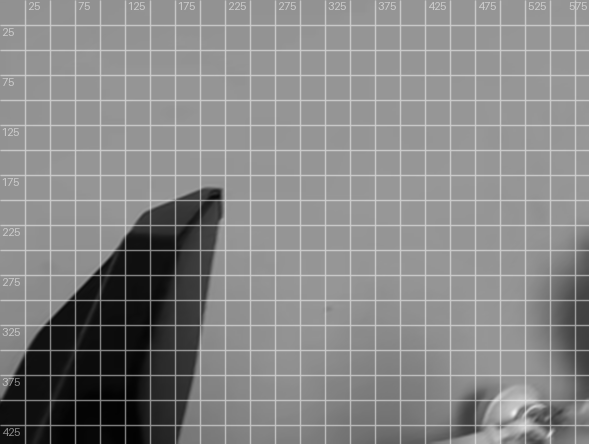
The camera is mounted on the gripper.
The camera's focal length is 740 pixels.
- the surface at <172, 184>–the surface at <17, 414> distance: 19.7 cm
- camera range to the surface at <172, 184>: 27.1 cm
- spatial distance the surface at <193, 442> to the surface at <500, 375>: 9.8 cm
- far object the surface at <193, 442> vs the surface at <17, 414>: The surface at <193, 442>
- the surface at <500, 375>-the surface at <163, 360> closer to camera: The surface at <163, 360>
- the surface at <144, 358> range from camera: 8.5 cm
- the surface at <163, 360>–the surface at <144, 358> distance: 0.9 cm
